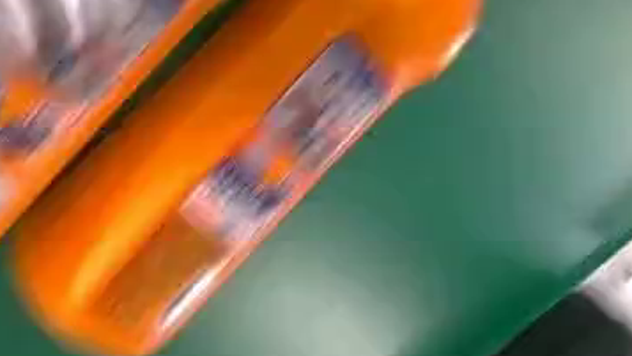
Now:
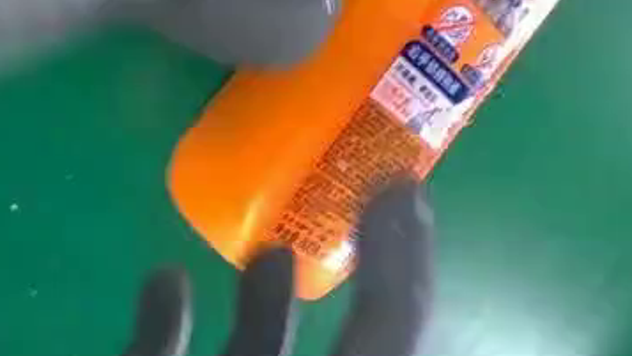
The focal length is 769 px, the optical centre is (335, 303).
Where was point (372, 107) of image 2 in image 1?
[181, 219]
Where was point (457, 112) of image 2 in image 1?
[258, 220]
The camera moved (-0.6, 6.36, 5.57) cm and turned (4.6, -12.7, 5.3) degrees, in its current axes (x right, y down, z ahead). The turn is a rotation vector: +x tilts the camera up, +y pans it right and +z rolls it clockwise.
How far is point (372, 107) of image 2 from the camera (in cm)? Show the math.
In image 1: (181, 219)
Lens distortion: small
Without the rotation = (181, 219) rotated by (-4.6, 12.7, -5.3) degrees = (350, 289)
Parallax in y = 289 - 107 = 182 px
Pixels from centre = 289 - 303 = -14 px
Depth = (focal length * move down - pixels from centre * move ahead) / parallax = (769 * 6.36 - (-14) * 5.57) / 182 = (4890.84 - (-77.98)) / 182 = 4968.82 / 182 = 27.3 cm
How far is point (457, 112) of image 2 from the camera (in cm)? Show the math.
In image 1: (258, 220)
Lens distortion: small
Without the rotation = (258, 220) rotated by (-4.6, 12.7, -5.3) degrees = (425, 282)
Parallax in y = 282 - 112 = 170 px
Pixels from centre = 282 - 303 = -21 px
Depth = (focal length * move down - pixels from centre * move ahead) / parallax = (769 * 6.36 - (-21) * 5.57) / 170 = (4890.84 - (-116.97)) / 170 = 5007.81 / 170 = 29.5 cm
